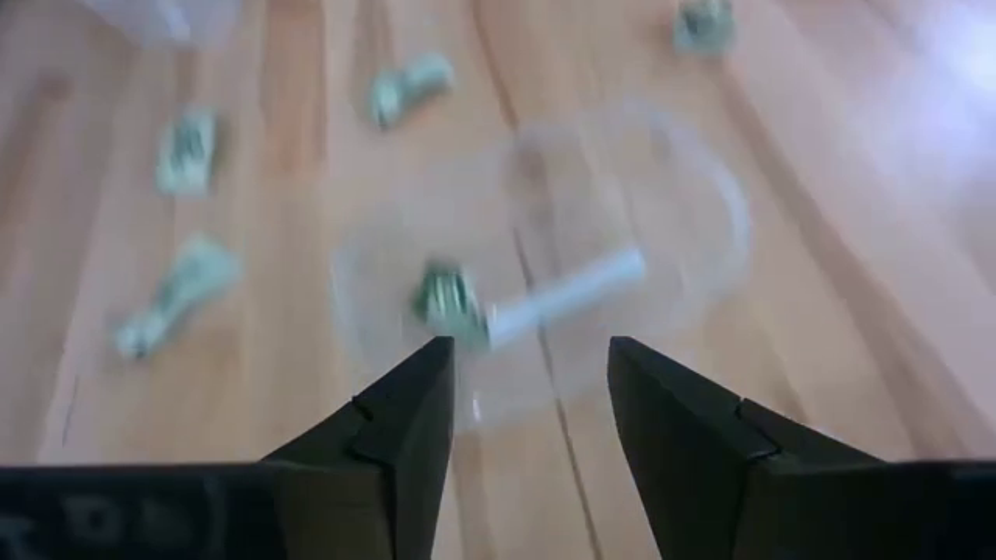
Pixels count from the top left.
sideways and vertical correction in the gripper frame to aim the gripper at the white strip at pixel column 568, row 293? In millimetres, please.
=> In the end effector's frame, pointing the fingers straight at the white strip at pixel column 568, row 293 calls for a shift of 20 millimetres to the right and 28 millimetres down.
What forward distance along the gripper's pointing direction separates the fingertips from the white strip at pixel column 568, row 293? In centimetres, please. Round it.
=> The approach-axis offset between the TCP and the white strip at pixel column 568, row 293 is 11 centimetres.
